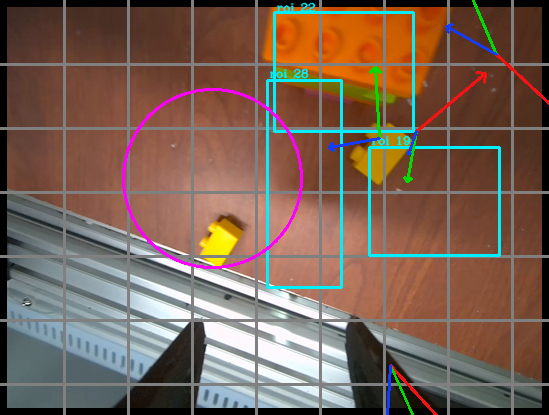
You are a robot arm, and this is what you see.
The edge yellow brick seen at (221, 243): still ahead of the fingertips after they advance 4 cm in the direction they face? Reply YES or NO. YES
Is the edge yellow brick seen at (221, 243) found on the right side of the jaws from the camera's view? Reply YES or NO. NO
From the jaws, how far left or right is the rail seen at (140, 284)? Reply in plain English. Close to 13.1 cm left.
